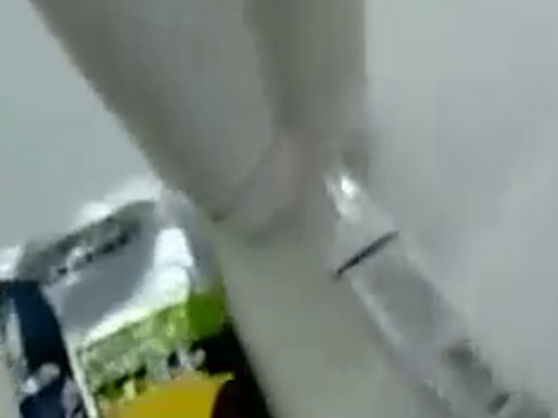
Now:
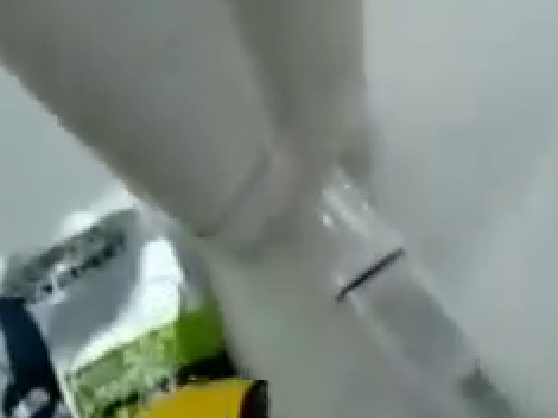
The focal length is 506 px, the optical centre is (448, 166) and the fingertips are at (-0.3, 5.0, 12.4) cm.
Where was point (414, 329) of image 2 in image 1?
[406, 308]
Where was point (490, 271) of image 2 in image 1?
[480, 259]
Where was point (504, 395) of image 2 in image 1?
[486, 365]
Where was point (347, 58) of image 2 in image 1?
[350, 60]
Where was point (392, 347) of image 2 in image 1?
[385, 325]
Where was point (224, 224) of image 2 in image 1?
[236, 207]
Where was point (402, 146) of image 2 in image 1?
[401, 141]
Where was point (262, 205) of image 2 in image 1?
[270, 195]
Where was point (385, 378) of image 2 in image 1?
[377, 353]
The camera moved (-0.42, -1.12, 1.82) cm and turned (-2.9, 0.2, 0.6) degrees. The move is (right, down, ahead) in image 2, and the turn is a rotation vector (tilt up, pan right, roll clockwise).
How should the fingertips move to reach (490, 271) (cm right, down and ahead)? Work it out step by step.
Match in image 1: (480, 259)
Lens distortion: small
Corrected for the turn = (480, 259) rotated by (2.9, -0.2, -0.6) degrees = (479, 232)
Disparity in y = 232 - 271 = -39 px
Pixels from centre = 232 - 166 = 66 px
Depth = (focal length * move down - pixels from centre * move ahead) / disparity = (506 * (-1.12) - 66 * 1.82) / (-39) = (-566.72 - 120.12) / (-39) = -686.84 / (-39) = 17.6 cm
Right of the camera = (x - centre x) * depth / focal length = (490 - 448) * 17.6 / 506 = 1.5 cm
Down from the camera = (y - centre y) * depth / focal length = (271 - 166) * 17.6 / 506 = 3.7 cm
Offset = (right, down, depth) - fingertips = (1.5, 3.7, 17.6) - (-0.3, 5.0, 12.4) = (1.8, -1.3, 5.2) cm
Between the fingers? no
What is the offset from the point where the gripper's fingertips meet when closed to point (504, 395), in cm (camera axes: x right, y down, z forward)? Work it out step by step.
Match in image 1: (486, 365)
Lens distortion: too large to triangulate
Depth by eye ≈ 13.3 cm
Right of the camera ≈ 1.6 cm
Down from the camera ≈ 6.5 cm
Offset = (right, down, depth) - fingertips = (1.6, 6.5, 13.3) - (-0.3, 5.0, 12.4) = (1.9, 1.5, 0.9) cm
Between the fingers? maybe
